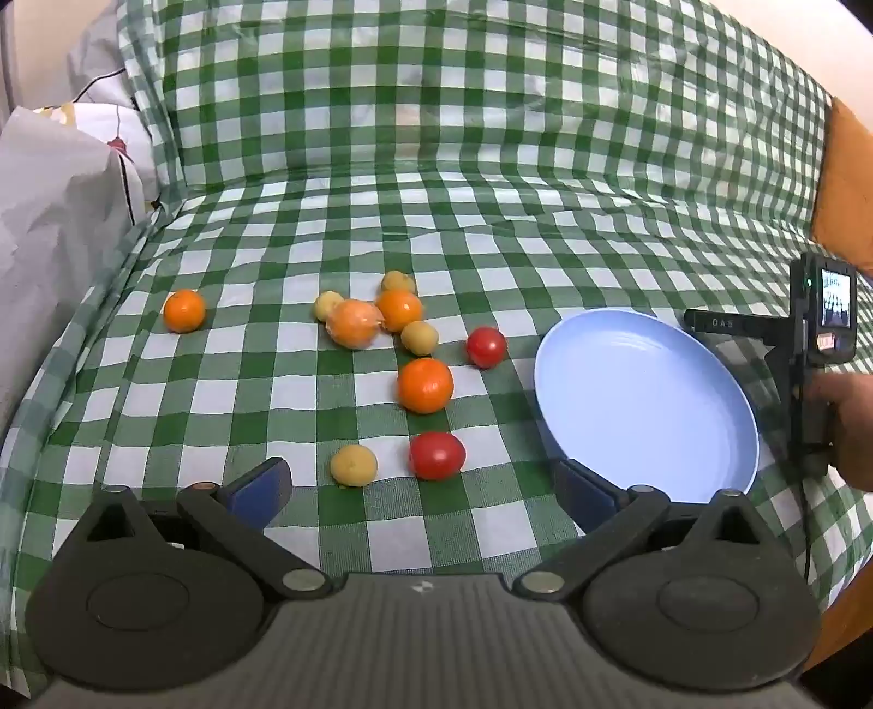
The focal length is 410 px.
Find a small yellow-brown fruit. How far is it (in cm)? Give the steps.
Position in the image: (419, 338)
Edges: (405, 326), (434, 348)
Size in the image = √((434 − 405)² + (348 − 326)²) = 36 px
True size ≈ 2.9 cm
Depth = focal length × true size ÷ size in the image = 410 × 2.9 ÷ 36 = 33.0 cm
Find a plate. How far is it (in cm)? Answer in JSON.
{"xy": [634, 400], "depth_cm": 29.6}
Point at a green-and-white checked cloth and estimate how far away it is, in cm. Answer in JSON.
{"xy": [546, 161], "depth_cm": 56.2}
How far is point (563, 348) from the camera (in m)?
0.314
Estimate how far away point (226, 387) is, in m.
0.279
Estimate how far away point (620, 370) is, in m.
0.315
